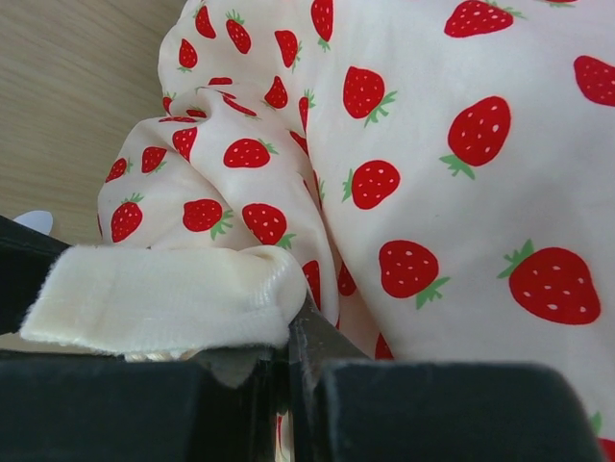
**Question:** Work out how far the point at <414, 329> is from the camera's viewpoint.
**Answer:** 11.5 cm

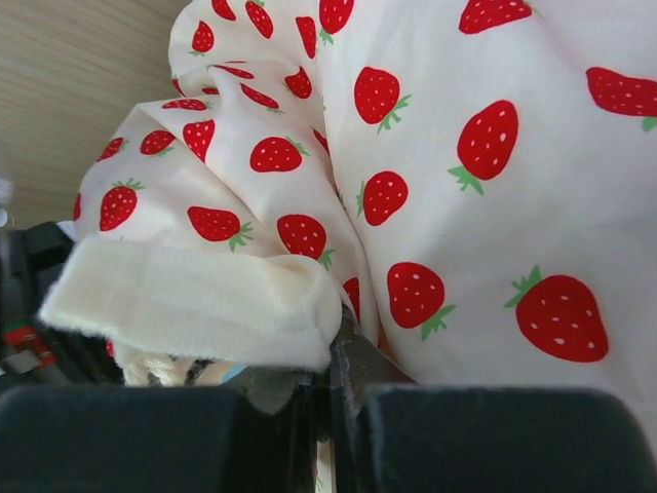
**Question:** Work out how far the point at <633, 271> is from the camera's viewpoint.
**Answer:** 8.8 cm

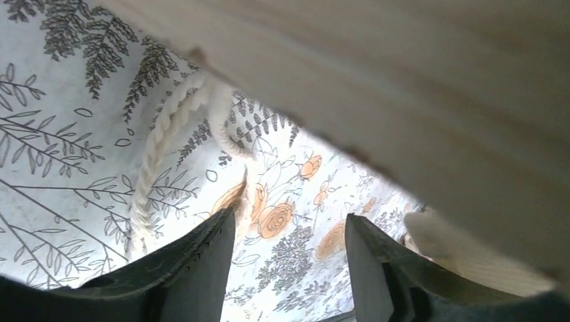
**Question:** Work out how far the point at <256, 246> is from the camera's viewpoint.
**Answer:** 22.0 cm

